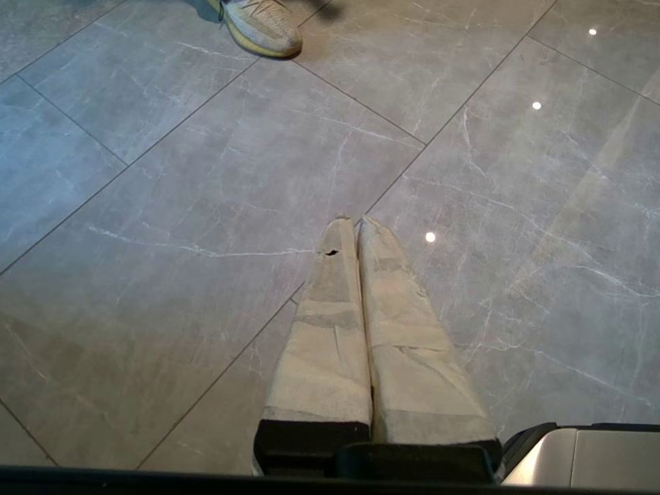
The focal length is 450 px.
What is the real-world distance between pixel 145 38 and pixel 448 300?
0.866m

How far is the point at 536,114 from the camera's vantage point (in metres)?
0.941

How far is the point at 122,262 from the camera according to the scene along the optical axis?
75.5cm

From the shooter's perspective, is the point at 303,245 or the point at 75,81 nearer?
the point at 303,245

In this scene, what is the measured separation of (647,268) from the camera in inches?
31.44

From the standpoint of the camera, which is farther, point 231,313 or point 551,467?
point 231,313

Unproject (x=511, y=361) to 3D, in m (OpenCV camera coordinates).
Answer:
(0.287, 0.180, 0.715)

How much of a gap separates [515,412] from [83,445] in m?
0.644

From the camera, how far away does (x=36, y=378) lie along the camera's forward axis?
2.190 ft

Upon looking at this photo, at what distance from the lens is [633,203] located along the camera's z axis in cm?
85.6

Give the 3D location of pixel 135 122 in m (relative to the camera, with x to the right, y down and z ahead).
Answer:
(-0.392, -0.253, 0.887)

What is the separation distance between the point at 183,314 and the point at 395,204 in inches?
16.57

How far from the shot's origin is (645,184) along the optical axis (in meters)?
0.876

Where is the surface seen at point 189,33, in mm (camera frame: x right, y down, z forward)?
(-320, -486, 1005)

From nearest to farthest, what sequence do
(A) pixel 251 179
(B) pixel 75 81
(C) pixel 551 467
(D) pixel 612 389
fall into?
(C) pixel 551 467 → (D) pixel 612 389 → (A) pixel 251 179 → (B) pixel 75 81

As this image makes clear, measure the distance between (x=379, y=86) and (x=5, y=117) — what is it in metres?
0.769

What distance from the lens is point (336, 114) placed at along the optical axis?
91.9 cm

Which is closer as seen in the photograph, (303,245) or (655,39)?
(303,245)

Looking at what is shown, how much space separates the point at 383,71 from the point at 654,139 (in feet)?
1.858

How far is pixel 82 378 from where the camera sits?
671 mm

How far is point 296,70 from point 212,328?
0.585m

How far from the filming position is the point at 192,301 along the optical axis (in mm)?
733

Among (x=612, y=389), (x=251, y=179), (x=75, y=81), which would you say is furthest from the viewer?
(x=75, y=81)
